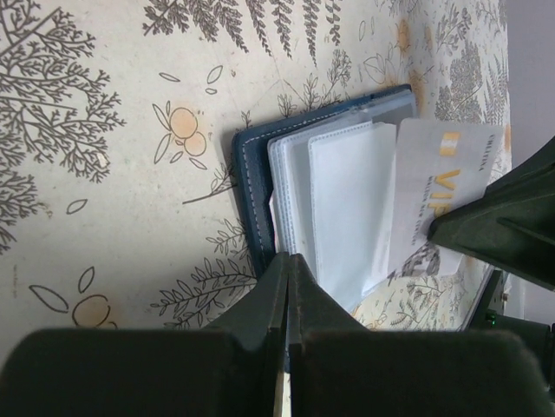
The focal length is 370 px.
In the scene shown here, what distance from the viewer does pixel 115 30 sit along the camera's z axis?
103mm

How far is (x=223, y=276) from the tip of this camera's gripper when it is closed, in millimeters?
29

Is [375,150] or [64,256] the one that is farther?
[375,150]

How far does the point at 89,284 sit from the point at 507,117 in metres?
0.562

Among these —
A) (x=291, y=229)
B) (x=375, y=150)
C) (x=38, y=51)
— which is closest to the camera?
(x=38, y=51)

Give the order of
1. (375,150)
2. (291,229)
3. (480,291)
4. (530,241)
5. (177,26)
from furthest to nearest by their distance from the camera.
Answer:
(480,291) > (530,241) > (375,150) > (291,229) > (177,26)

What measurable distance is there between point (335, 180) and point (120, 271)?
3.44 inches

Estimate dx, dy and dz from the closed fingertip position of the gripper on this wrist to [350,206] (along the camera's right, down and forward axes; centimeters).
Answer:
(2.7, -2.1, 1.3)

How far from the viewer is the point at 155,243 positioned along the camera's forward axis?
0.375 ft

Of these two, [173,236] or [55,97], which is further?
[173,236]

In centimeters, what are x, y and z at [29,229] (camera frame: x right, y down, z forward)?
(-5.8, 0.5, 9.0)

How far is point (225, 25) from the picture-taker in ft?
0.428

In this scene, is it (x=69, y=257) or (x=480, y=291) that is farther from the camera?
(x=480, y=291)

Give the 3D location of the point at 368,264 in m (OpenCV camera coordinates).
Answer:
(0.045, 0.028, 0.182)

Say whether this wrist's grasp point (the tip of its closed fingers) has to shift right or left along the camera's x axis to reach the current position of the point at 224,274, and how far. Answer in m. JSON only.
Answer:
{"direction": "left", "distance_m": 0.024}

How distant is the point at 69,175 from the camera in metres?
0.096

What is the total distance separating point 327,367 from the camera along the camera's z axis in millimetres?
33

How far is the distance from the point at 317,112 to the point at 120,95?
8.6cm

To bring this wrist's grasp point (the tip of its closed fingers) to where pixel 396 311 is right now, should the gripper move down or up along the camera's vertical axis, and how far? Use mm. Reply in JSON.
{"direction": "down", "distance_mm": 49}

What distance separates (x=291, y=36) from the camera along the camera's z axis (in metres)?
0.156

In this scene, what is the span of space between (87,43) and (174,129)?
32 mm

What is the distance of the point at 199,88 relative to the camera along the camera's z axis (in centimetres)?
12.3

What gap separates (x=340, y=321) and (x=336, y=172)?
8.4 centimetres

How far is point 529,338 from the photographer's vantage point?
14.18 inches

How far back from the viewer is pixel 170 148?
0.383ft

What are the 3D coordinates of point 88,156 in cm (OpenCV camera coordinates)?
(-4.9, -1.3, 9.9)

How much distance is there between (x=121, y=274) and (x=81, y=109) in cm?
4.5
